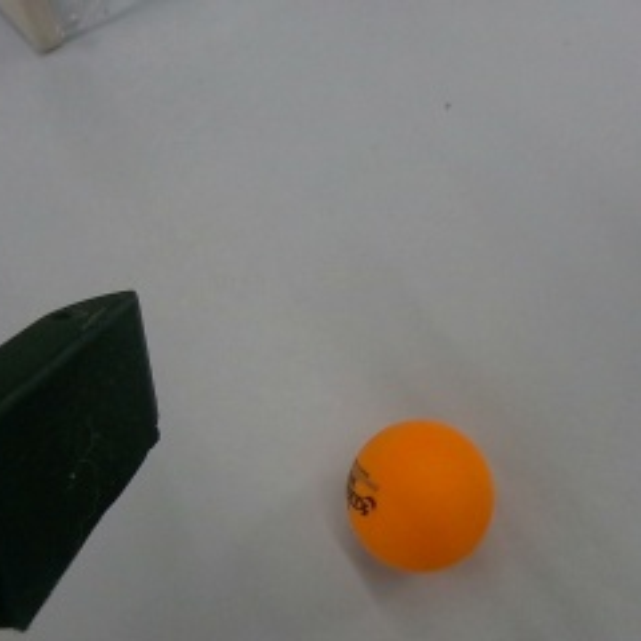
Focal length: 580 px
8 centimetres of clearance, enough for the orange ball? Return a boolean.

True

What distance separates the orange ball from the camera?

14.3 centimetres.

